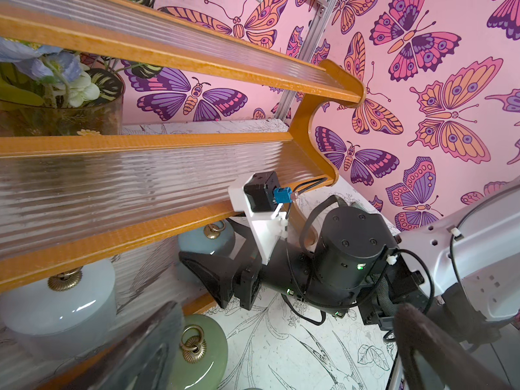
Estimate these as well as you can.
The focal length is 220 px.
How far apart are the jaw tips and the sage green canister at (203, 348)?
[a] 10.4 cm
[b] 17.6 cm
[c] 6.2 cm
b
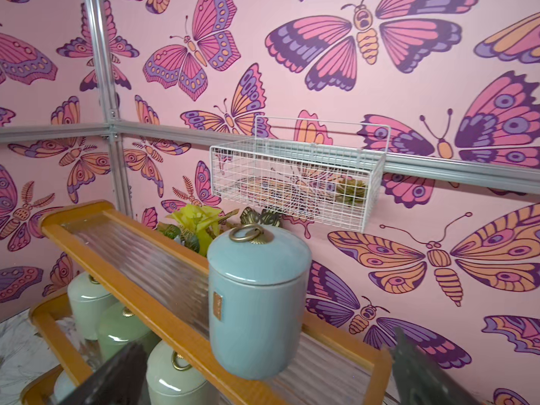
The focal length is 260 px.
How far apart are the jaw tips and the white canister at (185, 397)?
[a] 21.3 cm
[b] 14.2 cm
a
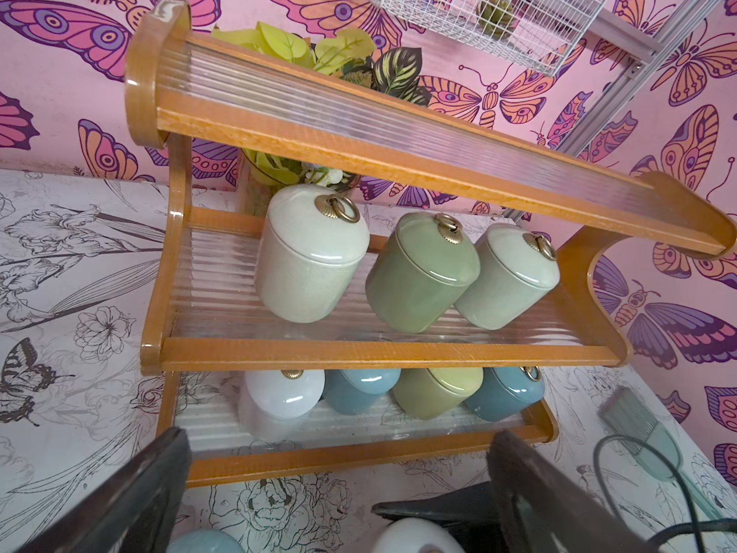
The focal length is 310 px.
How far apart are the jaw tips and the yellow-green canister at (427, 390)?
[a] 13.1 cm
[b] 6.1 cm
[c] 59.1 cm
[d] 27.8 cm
d
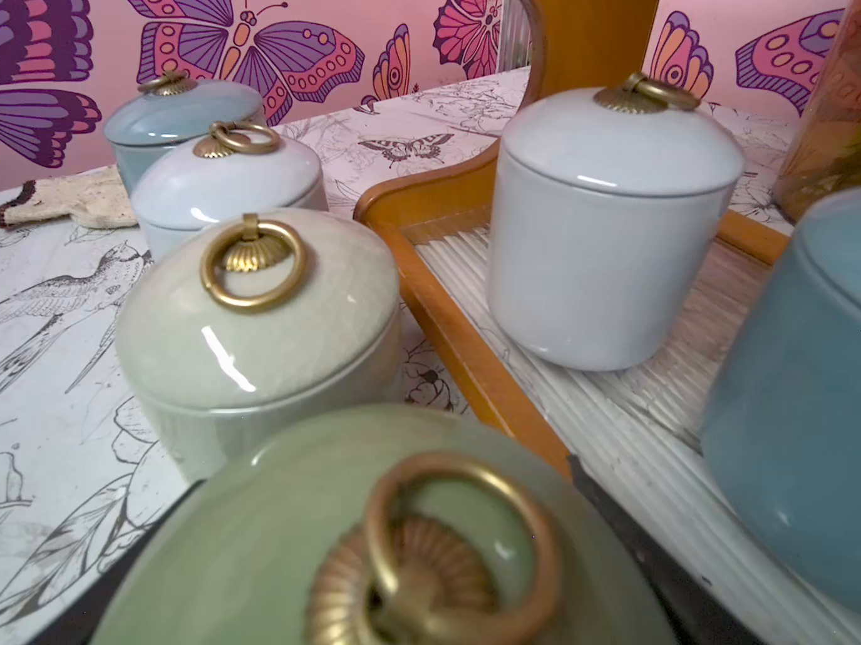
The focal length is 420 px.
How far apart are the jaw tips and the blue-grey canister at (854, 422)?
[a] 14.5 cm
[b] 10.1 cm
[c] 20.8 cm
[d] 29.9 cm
b
